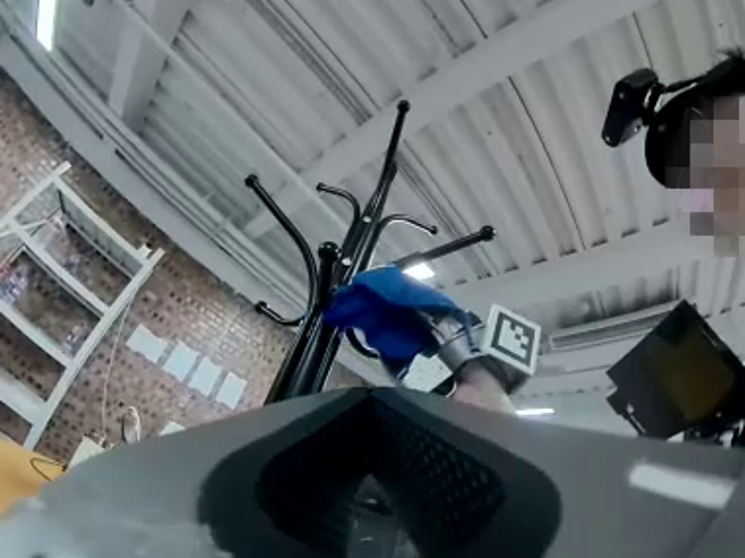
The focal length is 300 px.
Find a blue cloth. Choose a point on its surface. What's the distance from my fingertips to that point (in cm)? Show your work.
Where the fingertips would meet: at (387, 377), depth ≈ 11.0 cm
Blue cloth: at (382, 301), depth ≈ 33.9 cm
Ahead = object depth - fingertip depth = 33.9 - 11.0 = 22.9 cm
Right of the fingertips ≈ 1.0 cm
Down from the fingertips ≈ 1.7 cm
Straight-line distance = √(ahead² + right² + down²) = √(22.9² + 1.0² + 1.7²) = 23.0 cm
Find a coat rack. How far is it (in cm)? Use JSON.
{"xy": [329, 266], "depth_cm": 29.4}
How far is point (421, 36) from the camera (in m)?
1.432
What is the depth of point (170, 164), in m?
2.810
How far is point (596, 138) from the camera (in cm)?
148.9
